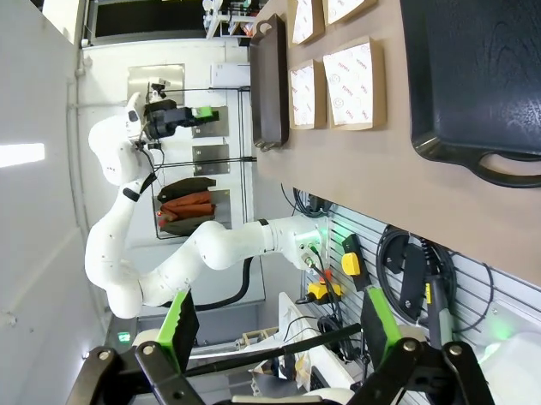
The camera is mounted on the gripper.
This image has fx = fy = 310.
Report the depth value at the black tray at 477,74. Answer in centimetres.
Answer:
26.6 cm
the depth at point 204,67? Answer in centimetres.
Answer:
392.5 cm
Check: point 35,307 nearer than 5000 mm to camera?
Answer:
yes
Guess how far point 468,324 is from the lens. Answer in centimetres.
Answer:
44.9 cm
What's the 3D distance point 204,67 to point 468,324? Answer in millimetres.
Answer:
4240 mm
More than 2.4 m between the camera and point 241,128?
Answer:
yes
